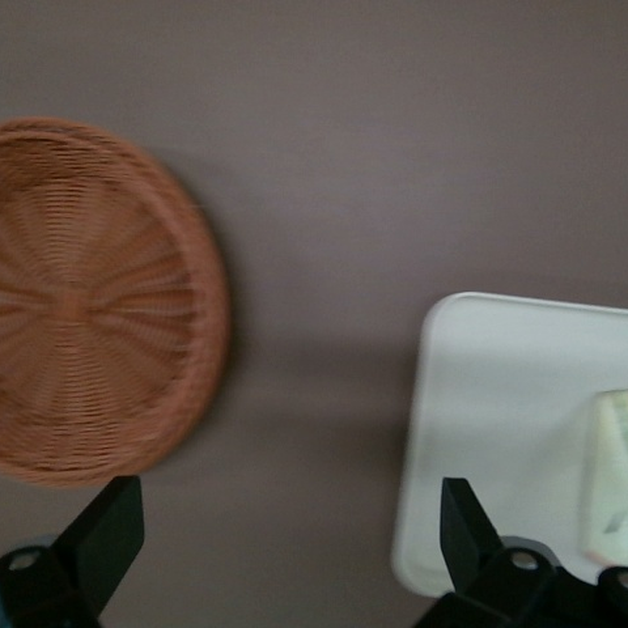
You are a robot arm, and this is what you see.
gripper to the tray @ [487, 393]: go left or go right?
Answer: Right
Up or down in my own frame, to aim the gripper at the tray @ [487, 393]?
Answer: Down
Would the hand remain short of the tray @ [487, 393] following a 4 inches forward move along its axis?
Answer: Yes
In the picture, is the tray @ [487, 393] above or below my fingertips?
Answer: Above
